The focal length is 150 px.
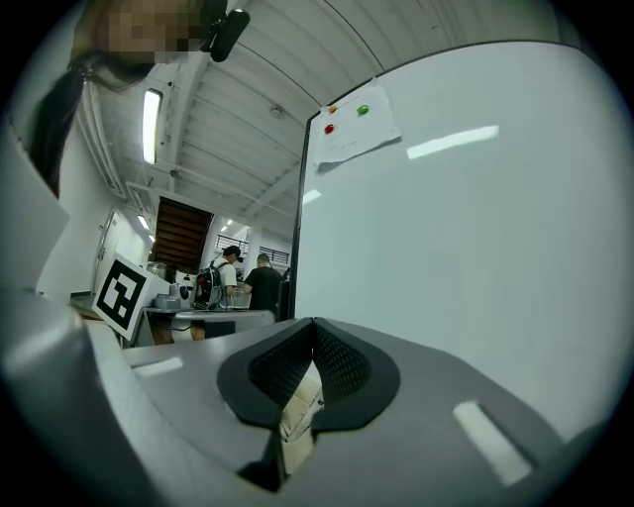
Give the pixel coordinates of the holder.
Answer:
[294, 410]

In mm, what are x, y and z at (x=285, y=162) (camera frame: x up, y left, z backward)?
(1229, 445, -1890)

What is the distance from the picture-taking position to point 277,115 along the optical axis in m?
1.215

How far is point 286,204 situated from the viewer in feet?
9.356

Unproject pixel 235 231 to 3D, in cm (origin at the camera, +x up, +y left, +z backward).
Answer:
(45.5, 190.4, -319.3)

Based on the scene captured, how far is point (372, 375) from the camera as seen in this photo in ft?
0.158

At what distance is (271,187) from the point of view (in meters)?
2.347

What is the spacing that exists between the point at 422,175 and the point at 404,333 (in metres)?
0.202

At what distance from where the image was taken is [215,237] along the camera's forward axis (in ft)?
8.809

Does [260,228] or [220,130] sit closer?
[220,130]

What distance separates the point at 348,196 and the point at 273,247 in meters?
3.391

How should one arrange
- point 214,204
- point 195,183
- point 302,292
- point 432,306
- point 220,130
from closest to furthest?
point 432,306 < point 302,292 < point 220,130 < point 195,183 < point 214,204

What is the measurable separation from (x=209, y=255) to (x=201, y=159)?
67.70 inches

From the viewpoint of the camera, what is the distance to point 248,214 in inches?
118.03

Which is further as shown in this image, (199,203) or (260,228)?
(260,228)

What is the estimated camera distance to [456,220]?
0.132m

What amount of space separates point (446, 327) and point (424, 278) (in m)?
0.058

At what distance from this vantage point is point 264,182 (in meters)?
2.278
